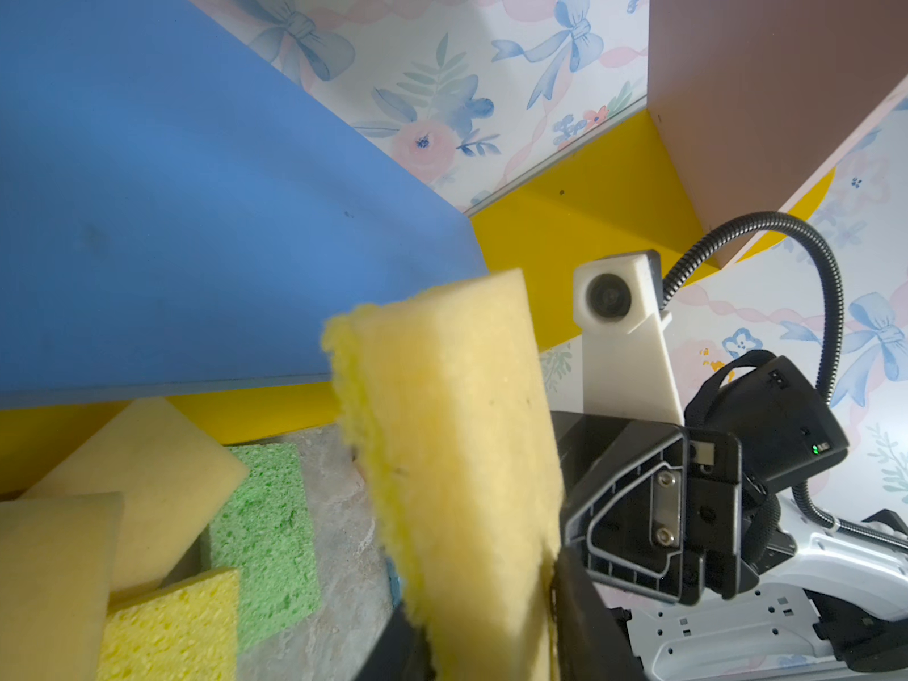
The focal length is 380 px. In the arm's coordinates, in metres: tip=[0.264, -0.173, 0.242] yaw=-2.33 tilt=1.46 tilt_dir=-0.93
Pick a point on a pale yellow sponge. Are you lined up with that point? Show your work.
Pale yellow sponge: at (435, 360)
Going straight down, the gripper lands at: (261, 645)
Error right in the image ~ -0.058 m (measured in the arm's xy plane; from this camera angle, the point appears right of the landing spot)
Error up in the image ~ 0.000 m
Image right, in the arm's axes = (cos(yaw), sin(yaw)) = (cos(-2.33), sin(-2.33)) = (-0.688, -0.725)
Image up, in the arm's axes = (-sin(yaw), cos(yaw)) = (0.725, -0.688)
Move = error right * image right + error up * image up = -0.058 * (-0.688, -0.725) + 0.000 * (0.725, -0.688) = (0.040, 0.042) m
Target = tip + move = (0.264, -0.173) + (0.040, 0.042) = (0.304, -0.131) m
Length of the move = sqrt(0.040**2 + 0.042**2) = 0.058 m
Lined up (within 0.02 m)? 0.058 >= 0.02, so no
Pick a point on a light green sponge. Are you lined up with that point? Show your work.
Light green sponge: at (257, 537)
Going straight down, the gripper lands at: (261, 645)
Error right in the image ~ 0.042 m
Error up in the image ~ 0.087 m
Image right, in the arm's axes = (cos(yaw), sin(yaw)) = (cos(-2.33), sin(-2.33)) = (-0.688, -0.725)
Image up, in the arm's axes = (-sin(yaw), cos(yaw)) = (0.725, -0.688)
Move = error right * image right + error up * image up = 0.042 * (-0.688, -0.725) + 0.087 * (0.725, -0.688) = (0.034, -0.090) m
Target = tip + move = (0.264, -0.173) + (0.034, -0.090) = (0.298, -0.263) m
Length of the move = sqrt(0.034**2 + (-0.090)**2) = 0.096 m
Lined up (within 0.02 m)? 0.096 >= 0.02, so no
